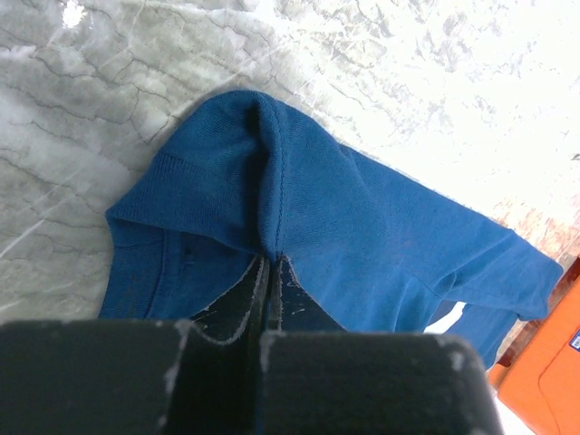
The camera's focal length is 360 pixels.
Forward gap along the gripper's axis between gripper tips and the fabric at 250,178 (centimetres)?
2.0 cm along the approach axis.

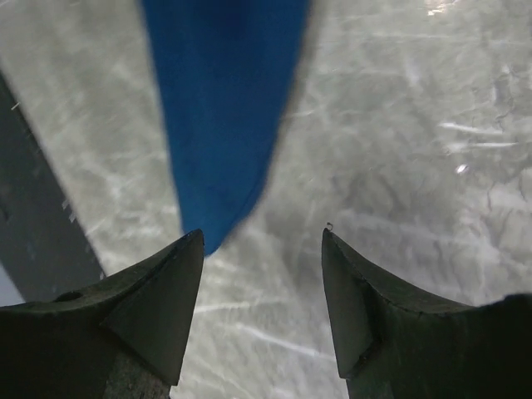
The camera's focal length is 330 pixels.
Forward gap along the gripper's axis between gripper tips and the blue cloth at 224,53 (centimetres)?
7.6 cm along the approach axis.

